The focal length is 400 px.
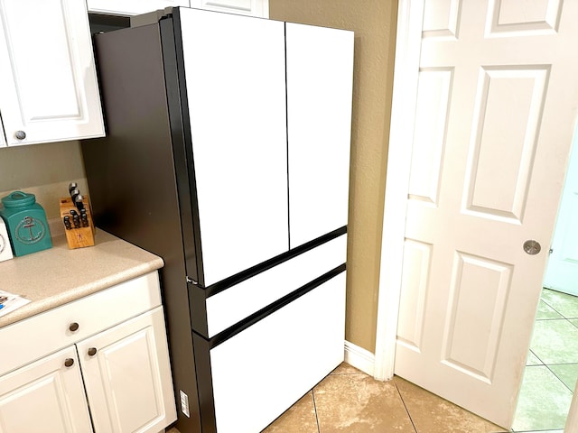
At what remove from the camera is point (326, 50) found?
1682 millimetres

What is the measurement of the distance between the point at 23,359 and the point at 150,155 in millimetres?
792

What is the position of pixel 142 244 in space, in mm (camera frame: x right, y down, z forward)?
(-619, 120, 1699)

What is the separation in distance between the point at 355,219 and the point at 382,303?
0.46 meters

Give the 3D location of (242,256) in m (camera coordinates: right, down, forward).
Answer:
(-0.18, 0.15, 1.54)

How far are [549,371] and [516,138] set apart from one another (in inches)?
57.9

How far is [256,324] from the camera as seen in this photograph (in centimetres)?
168

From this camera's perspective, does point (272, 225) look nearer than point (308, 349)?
Yes

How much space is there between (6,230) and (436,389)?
2.14 metres

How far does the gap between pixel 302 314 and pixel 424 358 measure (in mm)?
721

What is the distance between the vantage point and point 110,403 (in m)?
1.58

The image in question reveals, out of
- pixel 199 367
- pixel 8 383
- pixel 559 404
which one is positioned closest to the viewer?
pixel 8 383

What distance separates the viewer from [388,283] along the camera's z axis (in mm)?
2055

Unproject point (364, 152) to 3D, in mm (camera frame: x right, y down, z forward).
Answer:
(372, -319, 1990)

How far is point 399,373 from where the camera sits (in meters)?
2.24

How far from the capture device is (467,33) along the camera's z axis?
162cm

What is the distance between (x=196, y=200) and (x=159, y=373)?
33.2 inches

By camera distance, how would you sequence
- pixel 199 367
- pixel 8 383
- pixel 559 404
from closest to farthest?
pixel 8 383 → pixel 199 367 → pixel 559 404

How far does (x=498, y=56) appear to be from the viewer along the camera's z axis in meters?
1.56

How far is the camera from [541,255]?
162cm

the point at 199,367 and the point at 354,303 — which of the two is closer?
the point at 199,367

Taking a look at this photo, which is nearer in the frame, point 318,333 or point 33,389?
point 33,389

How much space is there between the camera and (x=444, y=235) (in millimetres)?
1879
